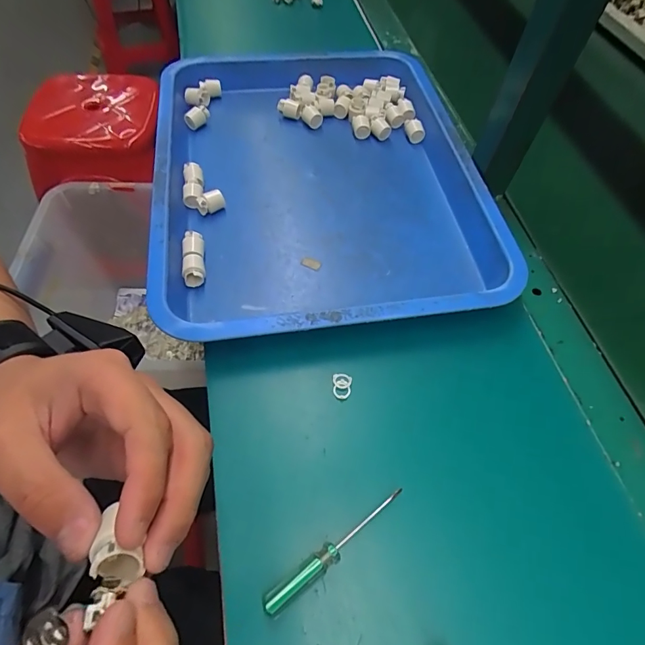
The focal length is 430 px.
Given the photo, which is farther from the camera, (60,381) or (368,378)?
(368,378)

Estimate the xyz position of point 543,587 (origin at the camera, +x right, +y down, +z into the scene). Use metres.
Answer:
(0.156, 0.187, 0.302)

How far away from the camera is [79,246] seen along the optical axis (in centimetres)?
100.1

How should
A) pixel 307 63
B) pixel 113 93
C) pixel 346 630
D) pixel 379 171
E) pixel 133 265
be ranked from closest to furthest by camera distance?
pixel 346 630, pixel 379 171, pixel 307 63, pixel 133 265, pixel 113 93

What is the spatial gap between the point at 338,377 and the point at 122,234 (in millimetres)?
828

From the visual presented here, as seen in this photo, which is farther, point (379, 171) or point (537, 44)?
point (379, 171)

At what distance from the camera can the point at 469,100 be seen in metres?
0.67

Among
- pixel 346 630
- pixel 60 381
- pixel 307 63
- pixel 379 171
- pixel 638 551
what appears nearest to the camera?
pixel 60 381

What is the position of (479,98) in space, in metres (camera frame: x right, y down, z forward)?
(0.241, -0.342, 0.655)

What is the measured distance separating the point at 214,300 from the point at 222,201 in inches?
4.62

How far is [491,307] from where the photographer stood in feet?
1.22

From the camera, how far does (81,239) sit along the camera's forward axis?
3.279 feet

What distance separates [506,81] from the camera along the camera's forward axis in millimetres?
470

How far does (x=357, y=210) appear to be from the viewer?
1.532 ft

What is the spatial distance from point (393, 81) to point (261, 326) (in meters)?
0.44

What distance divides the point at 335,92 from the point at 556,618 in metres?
0.60

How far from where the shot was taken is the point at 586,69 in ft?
2.75

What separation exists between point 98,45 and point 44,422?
2.31m

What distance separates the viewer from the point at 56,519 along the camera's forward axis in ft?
0.54

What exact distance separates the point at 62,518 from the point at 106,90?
1.24 metres

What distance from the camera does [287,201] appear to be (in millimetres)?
481

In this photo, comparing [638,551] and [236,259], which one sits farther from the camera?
[236,259]

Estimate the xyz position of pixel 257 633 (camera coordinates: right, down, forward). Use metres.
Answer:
(-0.041, 0.199, 0.274)
